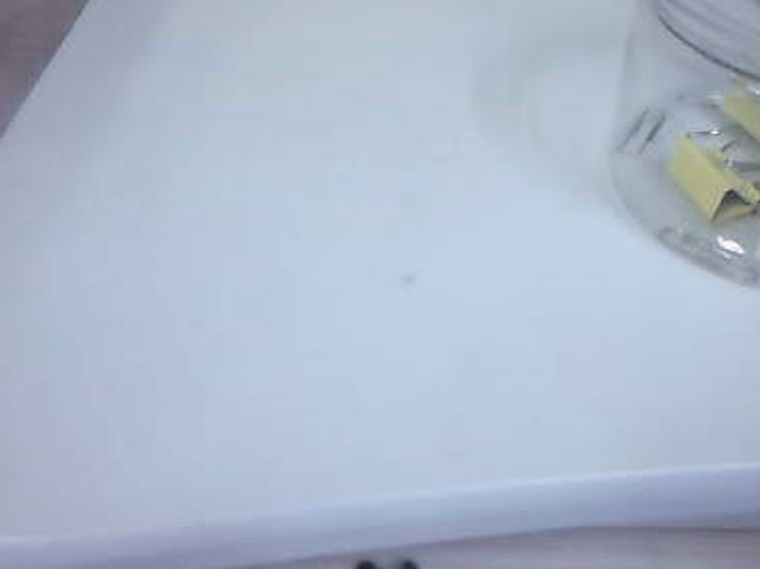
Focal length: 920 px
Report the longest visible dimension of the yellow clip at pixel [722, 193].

2.3 centimetres

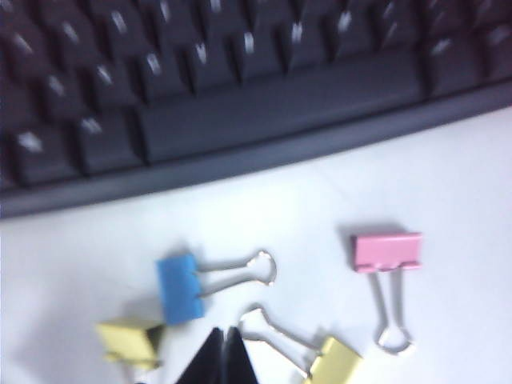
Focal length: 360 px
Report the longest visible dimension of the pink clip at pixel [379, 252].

2.5 centimetres

